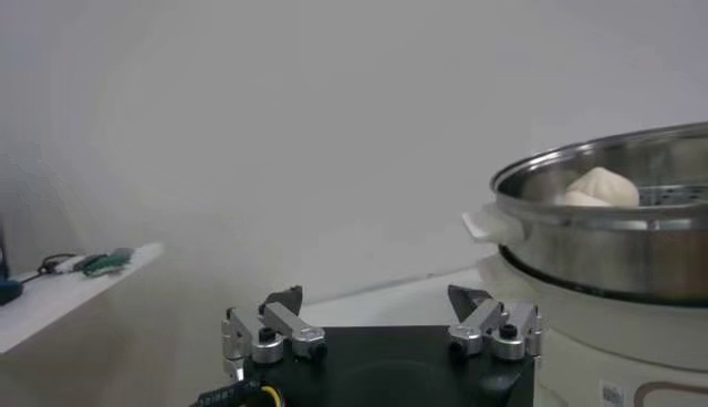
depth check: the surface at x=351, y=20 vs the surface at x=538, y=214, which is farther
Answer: surface at x=351, y=20
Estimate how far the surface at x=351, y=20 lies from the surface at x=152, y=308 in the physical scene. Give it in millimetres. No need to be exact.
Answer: 657
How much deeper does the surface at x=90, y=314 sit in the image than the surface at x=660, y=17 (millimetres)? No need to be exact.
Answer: 137
